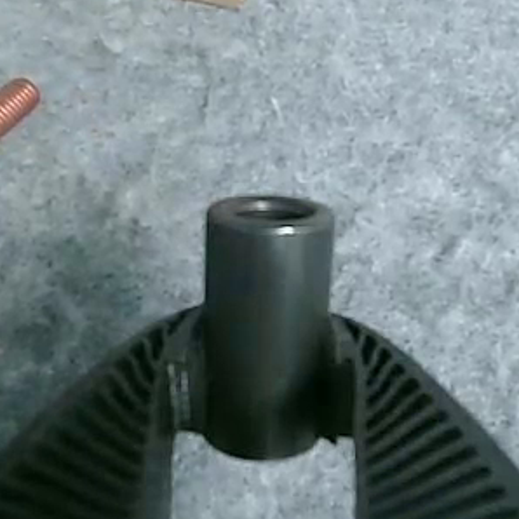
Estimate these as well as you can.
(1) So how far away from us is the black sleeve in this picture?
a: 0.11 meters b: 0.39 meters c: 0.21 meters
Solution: a
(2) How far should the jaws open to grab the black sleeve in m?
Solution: 0.02 meters
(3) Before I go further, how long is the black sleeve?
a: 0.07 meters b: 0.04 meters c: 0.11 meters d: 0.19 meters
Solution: b
